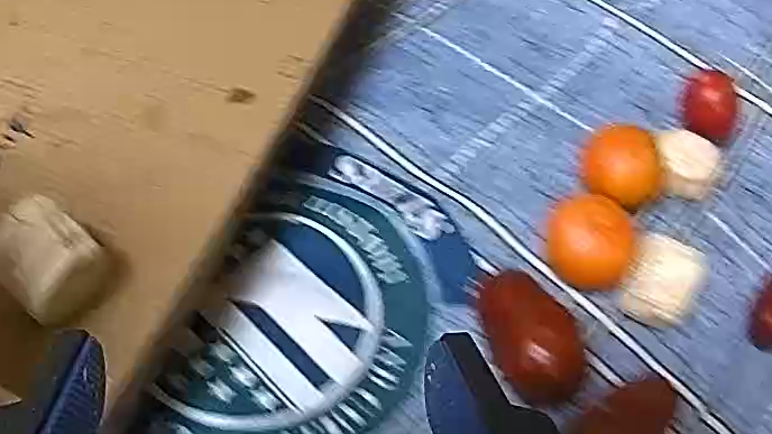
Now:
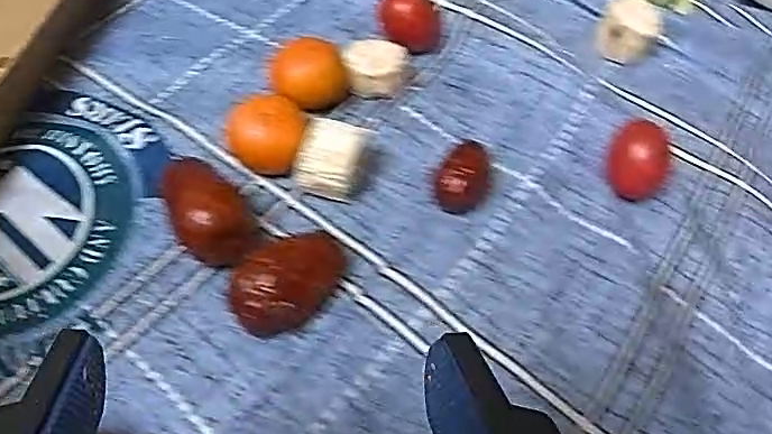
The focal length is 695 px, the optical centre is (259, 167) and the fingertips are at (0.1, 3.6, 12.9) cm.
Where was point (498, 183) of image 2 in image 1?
out of view
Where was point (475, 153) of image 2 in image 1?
out of view
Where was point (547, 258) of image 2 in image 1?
out of view
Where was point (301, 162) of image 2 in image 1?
[634, 285]
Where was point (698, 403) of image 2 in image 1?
out of view
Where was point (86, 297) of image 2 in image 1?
[379, 433]
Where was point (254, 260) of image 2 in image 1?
[589, 409]
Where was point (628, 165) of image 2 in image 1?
out of view
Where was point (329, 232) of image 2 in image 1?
[658, 373]
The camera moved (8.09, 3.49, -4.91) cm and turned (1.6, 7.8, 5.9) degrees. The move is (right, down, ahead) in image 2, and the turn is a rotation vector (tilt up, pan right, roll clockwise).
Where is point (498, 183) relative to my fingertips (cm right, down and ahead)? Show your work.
In image 1: out of view, so can't triangulate
Depth ≈ 26.8 cm
Right of the camera ≈ 9.6 cm
Down from the camera ≈ 0.6 cm
Offset = (right, down, depth) - fingertips = (9.6, 0.6, 26.8) - (0.1, 3.6, 12.9) = (9.5, -3.0, 13.9) cm
Between the fingers? no
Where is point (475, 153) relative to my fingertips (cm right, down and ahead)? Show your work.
In image 1: out of view, so can't triangulate
Depth ≈ 25.9 cm
Right of the camera ≈ 8.3 cm
Down from the camera ≈ -0.6 cm
Offset = (right, down, depth) - fingertips = (8.3, -0.6, 25.9) - (0.1, 3.6, 12.9) = (8.2, -4.2, 13.0) cm
Between the fingers? no
